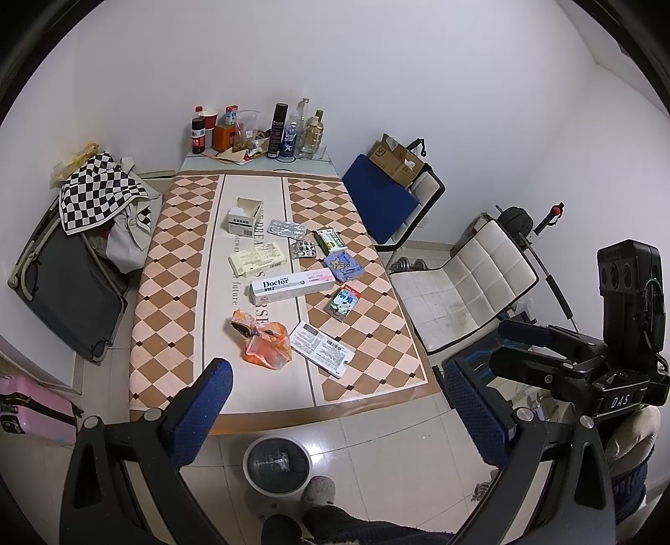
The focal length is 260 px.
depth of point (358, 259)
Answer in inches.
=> Maybe 30.2 in.
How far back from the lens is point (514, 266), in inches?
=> Approximately 39.8 in.
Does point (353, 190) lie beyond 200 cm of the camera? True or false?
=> false
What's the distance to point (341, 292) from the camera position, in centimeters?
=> The camera is 63.6 cm from point (341, 292).
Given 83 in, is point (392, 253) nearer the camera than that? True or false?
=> true
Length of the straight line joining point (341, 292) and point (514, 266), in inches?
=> They're about 36.1 in apart.
